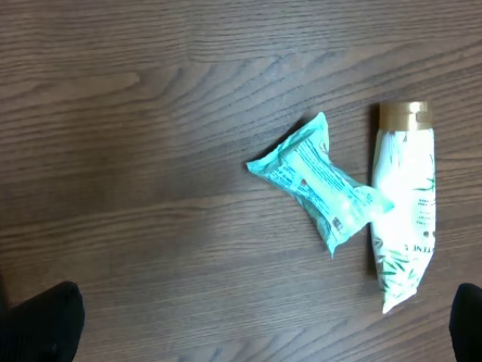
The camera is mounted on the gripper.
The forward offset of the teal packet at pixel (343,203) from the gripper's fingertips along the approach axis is 21.5 centimeters.
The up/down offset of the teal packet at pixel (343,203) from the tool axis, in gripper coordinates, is 9.5 centimeters down.
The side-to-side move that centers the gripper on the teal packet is 7.7 centimeters to the right.
